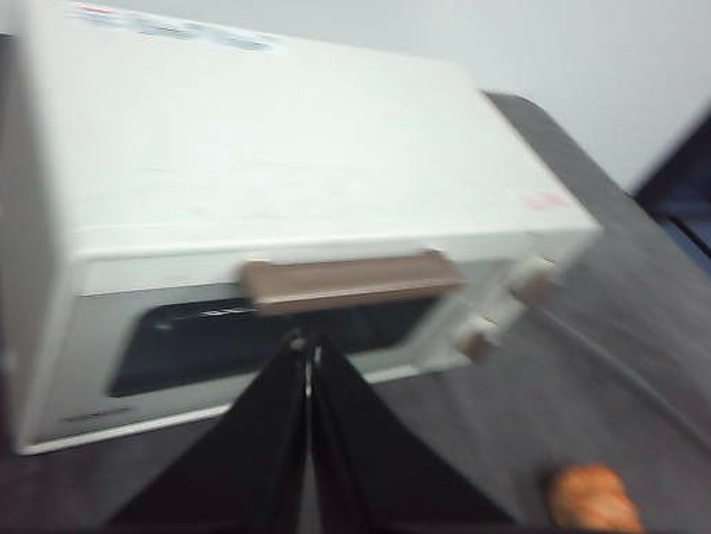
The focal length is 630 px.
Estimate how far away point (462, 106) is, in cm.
50.5
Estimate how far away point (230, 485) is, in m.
0.07
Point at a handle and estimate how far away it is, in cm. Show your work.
Location: (353, 280)
Endpoints: (349, 260), (352, 306)
Size in the image = √((352 - 349)² + (306 - 260)²) = 46 px
Real size ≈ 2.5 cm
Depth = focal length · real size / size in the image = 630 · 2.5 / 46 = 34.2 cm
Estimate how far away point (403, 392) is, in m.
0.55
